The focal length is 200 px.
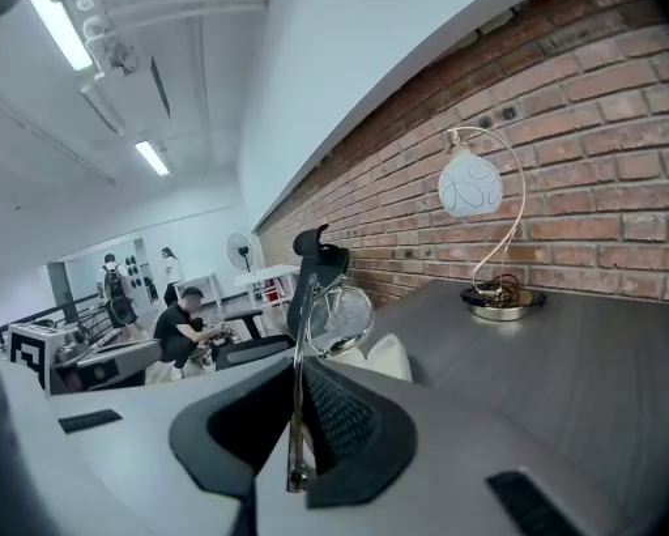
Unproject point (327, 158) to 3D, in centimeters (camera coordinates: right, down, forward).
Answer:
(-2.9, -65.6, 109.1)

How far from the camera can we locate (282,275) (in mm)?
1716

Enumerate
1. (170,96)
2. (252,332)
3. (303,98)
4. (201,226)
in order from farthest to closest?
(201,226)
(170,96)
(252,332)
(303,98)

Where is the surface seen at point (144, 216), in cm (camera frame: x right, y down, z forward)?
(-421.5, -115.4, 310.2)

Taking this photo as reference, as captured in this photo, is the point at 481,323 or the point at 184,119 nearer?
the point at 481,323

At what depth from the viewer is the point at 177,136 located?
2.206 metres

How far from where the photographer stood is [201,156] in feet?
10.141

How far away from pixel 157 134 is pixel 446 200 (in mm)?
3831

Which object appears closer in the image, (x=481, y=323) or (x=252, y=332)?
(x=481, y=323)

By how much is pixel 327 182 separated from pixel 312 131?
34.5cm

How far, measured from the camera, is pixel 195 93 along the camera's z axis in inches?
61.89

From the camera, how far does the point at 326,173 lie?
1.164 m

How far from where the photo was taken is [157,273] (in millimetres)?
3324

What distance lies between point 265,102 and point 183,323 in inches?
87.64

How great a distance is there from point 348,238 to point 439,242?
0.587 metres

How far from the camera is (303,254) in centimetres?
113.4

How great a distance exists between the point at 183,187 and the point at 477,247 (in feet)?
16.859

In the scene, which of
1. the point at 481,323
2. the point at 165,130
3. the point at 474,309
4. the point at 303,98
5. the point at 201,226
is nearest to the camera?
the point at 481,323

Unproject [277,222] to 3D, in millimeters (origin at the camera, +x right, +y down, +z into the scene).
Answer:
(-744, -601, 2482)

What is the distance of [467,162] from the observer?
0.327m

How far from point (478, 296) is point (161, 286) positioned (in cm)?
510.9

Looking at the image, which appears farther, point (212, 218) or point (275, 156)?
point (212, 218)

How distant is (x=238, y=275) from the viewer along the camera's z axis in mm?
4153
